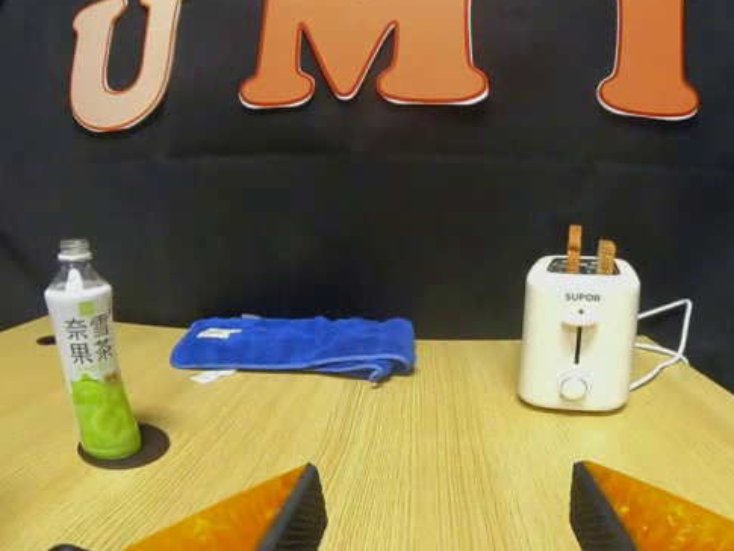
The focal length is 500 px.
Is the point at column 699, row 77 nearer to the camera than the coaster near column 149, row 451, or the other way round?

The coaster near column 149, row 451 is closest.

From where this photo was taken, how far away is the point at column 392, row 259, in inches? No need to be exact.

Looks like 29 in.

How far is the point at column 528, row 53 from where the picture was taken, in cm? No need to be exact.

Looks like 59 cm.

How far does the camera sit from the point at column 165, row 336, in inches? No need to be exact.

The point at column 165, row 336 sits about 31 in away.

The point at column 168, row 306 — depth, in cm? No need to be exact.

82 cm or so.

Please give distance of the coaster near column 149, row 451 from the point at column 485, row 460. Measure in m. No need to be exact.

Approximately 0.32 m.

